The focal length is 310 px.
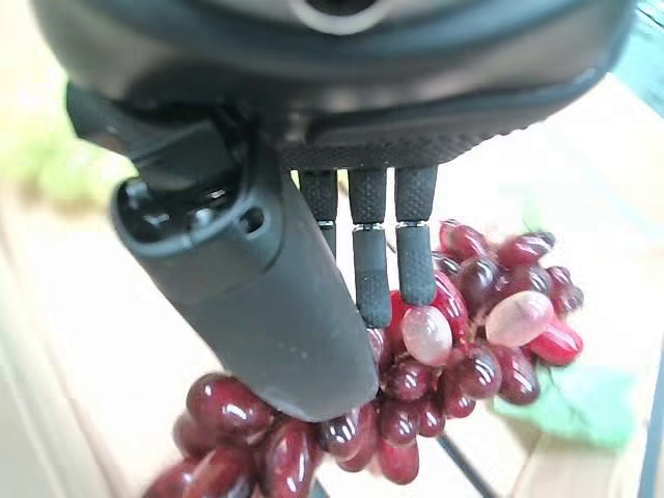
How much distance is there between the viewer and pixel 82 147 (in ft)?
0.46

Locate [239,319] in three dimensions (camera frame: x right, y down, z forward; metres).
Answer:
(-0.018, 0.012, 0.062)

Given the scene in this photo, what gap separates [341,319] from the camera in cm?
7.7

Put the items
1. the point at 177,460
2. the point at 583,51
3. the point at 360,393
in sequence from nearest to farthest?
the point at 583,51 < the point at 360,393 < the point at 177,460

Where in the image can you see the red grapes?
(466, 332)

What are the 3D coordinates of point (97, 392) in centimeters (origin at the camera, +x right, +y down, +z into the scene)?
(-10.0, 5.8, 13.2)

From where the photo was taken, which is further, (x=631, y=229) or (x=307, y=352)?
(x=631, y=229)

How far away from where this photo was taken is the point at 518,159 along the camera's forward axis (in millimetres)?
284

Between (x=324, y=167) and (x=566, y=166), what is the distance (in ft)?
0.90

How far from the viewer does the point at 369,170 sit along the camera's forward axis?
0.387 ft

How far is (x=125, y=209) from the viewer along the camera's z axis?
5.4 centimetres

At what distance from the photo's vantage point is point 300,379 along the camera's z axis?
7.9cm

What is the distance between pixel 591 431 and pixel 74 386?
0.23 m

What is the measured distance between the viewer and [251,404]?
0.12m

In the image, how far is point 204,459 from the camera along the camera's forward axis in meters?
0.12

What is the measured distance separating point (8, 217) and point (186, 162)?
0.512 ft

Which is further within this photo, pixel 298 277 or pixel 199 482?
pixel 199 482

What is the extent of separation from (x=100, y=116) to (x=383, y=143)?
2.19 inches
